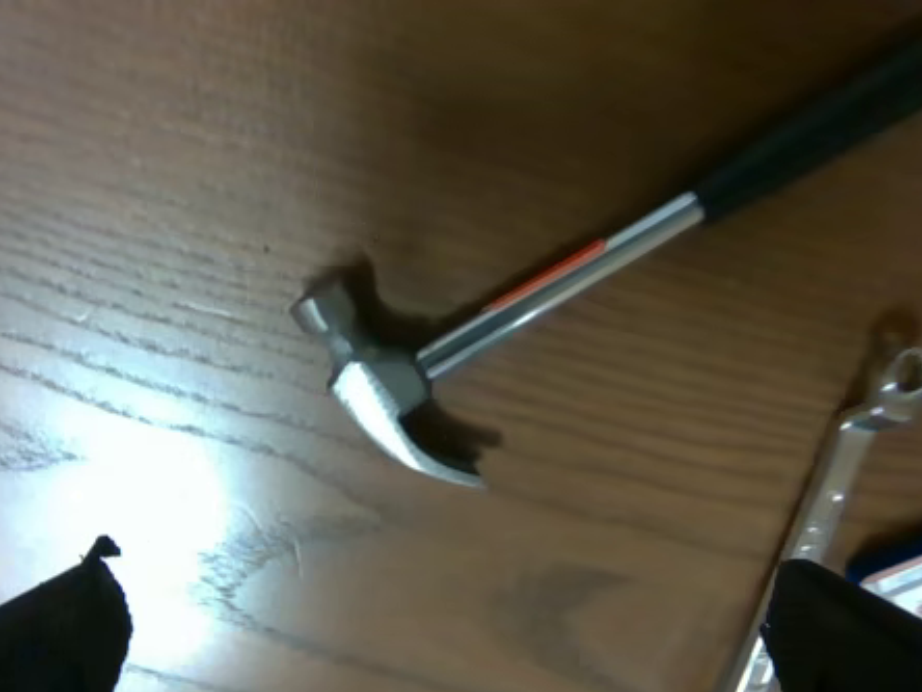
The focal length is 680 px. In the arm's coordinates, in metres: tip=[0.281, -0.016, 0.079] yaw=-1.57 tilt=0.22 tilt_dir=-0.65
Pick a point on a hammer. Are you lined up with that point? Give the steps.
Hammer: at (497, 312)
Where the gripper would land: (398, 426)
Offset right in the picture: about 0.027 m
Offset up in the picture: about 0.028 m
Picture right, in the arm's axes = (cos(yaw), sin(yaw)) = (cos(-1.57), sin(-1.57)) = (0.001, -1.000)
Picture up, in the arm's axes = (-sin(yaw), cos(yaw)) = (1.000, 0.001)
Move = offset right * picture right + offset up * picture up = 0.027 * (0.001, -1.000) + 0.028 * (1.000, 0.001) = (0.028, -0.027) m
Goal = tip + move = (0.281, -0.016) + (0.028, -0.027) = (0.309, -0.043) m
Length of the move = sqrt(0.028^2 + (-0.027)^2) = 0.039 m
Lined up (within 0.02 m)? 0.039 >= 0.02, so no
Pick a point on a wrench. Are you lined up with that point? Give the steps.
Wrench: at (837, 489)
Where the gripper would land: (398, 426)
Offset right in the picture: about 0.136 m
Offset up in the picture: about -0.029 m
Picture right, in the arm's axes = (cos(yaw), sin(yaw)) = (cos(-1.57), sin(-1.57)) = (0.001, -1.000)
Picture up, in the arm's axes = (-sin(yaw), cos(yaw)) = (1.000, 0.001)
Move = offset right * picture right + offset up * picture up = 0.136 * (0.001, -1.000) + (-0.029) * (1.000, 0.001) = (-0.029, -0.136) m
Goal = tip + move = (0.281, -0.016) + (-0.029, -0.136) = (0.252, -0.152) m
Length of the move = sqrt((-0.029)^2 + (-0.136)^2) = 0.139 m
Lined up (within 0.02 m)? 0.139 >= 0.02, so no
